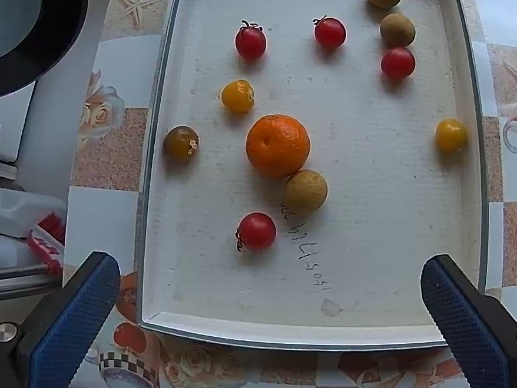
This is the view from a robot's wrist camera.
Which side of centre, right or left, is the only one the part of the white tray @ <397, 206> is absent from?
left

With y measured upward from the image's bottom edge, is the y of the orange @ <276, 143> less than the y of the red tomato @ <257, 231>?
no

